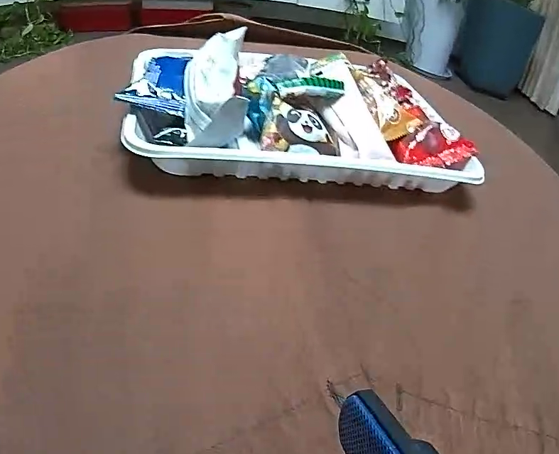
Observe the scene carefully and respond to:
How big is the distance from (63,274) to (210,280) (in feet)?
0.233

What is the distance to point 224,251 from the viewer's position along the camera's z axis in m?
0.222

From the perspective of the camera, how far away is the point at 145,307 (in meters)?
0.185

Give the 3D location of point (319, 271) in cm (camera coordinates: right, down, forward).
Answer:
(2.1, 2.2, 22.6)

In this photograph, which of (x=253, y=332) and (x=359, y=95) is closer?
(x=253, y=332)

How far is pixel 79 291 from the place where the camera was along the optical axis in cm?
18.2

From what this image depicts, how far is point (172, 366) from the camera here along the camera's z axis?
0.166m

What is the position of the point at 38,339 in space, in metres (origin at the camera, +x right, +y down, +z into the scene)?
(-0.099, 0.047, 0.158)

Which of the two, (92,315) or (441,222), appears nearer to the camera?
(92,315)

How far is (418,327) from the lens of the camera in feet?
0.687

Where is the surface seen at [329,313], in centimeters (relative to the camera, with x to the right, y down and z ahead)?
(2.5, 4.0, 20.5)

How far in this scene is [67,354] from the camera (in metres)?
0.157

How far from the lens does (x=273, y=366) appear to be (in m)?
0.177

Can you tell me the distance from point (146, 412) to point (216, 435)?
28 mm

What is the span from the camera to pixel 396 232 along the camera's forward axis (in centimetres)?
26.5

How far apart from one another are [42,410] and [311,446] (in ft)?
0.345

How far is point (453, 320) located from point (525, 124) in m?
2.433

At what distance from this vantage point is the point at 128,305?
0.183 m

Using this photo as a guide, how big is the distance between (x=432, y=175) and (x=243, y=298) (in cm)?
18.0

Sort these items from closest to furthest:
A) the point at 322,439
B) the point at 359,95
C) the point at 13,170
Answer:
the point at 322,439 → the point at 13,170 → the point at 359,95

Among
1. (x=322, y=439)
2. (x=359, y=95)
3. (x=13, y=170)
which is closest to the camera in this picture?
(x=322, y=439)

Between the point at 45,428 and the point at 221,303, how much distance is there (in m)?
0.095

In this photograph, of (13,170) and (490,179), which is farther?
(490,179)
